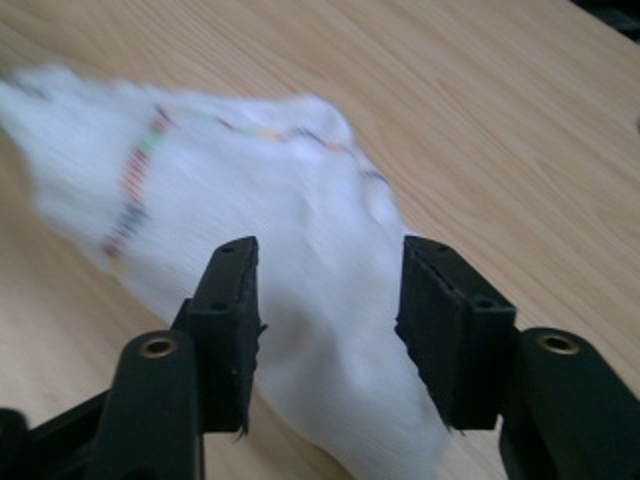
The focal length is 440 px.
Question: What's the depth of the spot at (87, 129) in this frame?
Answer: 0.109 m

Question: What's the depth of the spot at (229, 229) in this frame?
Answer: 0.112 m

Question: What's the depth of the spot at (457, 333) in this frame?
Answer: 0.074 m

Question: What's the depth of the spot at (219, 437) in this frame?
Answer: 0.145 m

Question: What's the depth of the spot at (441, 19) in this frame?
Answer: 0.308 m

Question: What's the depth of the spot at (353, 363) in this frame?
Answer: 0.114 m

